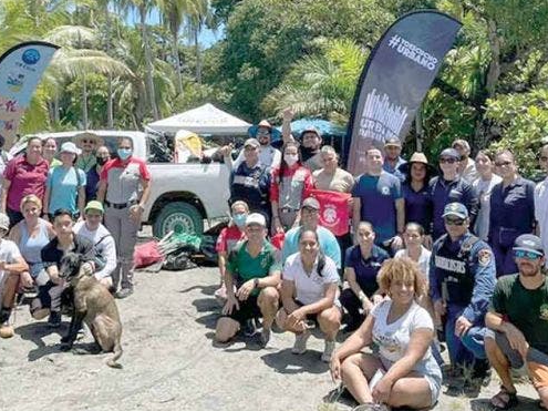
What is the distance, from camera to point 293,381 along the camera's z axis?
5018mm

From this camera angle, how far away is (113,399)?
4.62m

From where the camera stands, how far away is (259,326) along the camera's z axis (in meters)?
6.20

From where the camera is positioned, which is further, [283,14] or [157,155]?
[283,14]

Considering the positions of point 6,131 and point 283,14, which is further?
point 283,14

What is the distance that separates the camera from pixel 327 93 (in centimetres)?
1939

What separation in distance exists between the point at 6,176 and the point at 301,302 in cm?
338

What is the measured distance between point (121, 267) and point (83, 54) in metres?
21.1

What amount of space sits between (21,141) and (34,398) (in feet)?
21.7

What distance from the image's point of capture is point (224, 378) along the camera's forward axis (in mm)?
5094

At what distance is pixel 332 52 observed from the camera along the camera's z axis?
1634 centimetres

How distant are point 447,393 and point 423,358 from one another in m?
0.54

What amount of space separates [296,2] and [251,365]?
1189 cm

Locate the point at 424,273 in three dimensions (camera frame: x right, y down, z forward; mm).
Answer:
(1200, 538, 5499)

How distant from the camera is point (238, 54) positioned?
1343 inches

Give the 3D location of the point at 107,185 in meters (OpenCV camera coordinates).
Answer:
(-1.79, -0.21, 7.29)

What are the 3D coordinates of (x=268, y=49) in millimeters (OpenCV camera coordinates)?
(-249, -6755, 29470)

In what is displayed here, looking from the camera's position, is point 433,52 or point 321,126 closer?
point 433,52

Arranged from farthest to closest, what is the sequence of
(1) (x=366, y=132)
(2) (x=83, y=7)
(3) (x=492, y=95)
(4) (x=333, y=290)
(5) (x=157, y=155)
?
(2) (x=83, y=7), (3) (x=492, y=95), (5) (x=157, y=155), (1) (x=366, y=132), (4) (x=333, y=290)

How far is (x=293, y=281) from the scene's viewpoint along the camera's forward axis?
18.1ft

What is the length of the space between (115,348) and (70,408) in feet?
3.44

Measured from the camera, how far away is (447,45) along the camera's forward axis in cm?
921

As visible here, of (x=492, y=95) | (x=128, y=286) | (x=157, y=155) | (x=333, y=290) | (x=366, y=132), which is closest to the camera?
(x=333, y=290)
